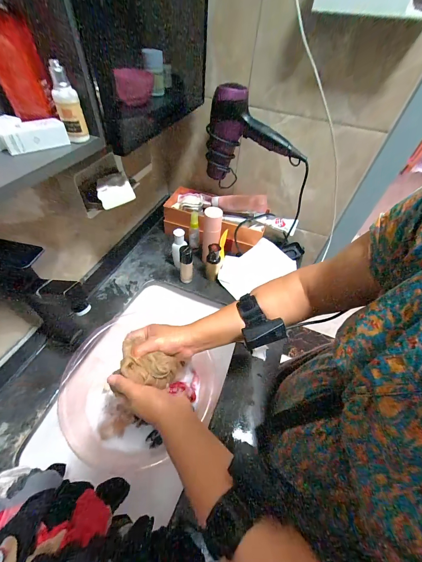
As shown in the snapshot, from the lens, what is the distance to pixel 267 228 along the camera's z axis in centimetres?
67.4

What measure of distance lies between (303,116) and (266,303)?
48.3 cm

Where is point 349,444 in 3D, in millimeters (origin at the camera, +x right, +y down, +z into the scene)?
(144, 169, 245)

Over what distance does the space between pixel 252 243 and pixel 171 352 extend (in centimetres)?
42.9

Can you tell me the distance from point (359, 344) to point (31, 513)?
16.80 inches

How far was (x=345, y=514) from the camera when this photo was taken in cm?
22.2

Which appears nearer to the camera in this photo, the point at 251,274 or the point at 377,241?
the point at 377,241

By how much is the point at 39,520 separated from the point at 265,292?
0.419 metres

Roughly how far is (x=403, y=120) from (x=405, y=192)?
0.603 ft

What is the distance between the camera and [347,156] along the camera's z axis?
590 millimetres

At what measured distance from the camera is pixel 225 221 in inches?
26.56

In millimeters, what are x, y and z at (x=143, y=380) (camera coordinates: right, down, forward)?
(-107, 158, 375)

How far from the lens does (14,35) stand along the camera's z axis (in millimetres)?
256

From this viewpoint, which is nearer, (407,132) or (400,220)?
(400,220)

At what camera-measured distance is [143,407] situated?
0.337 m

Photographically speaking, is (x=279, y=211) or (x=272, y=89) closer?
(x=272, y=89)

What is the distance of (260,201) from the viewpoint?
70.4 cm

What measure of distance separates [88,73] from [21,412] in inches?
22.57

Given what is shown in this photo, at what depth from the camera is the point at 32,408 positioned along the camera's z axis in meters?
0.454

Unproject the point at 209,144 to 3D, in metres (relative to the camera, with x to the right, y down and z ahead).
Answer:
(-0.003, -0.329, 0.570)

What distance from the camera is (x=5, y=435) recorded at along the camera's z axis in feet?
1.379

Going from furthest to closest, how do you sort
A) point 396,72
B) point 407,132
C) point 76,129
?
point 407,132
point 396,72
point 76,129

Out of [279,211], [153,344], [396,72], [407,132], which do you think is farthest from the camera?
[279,211]
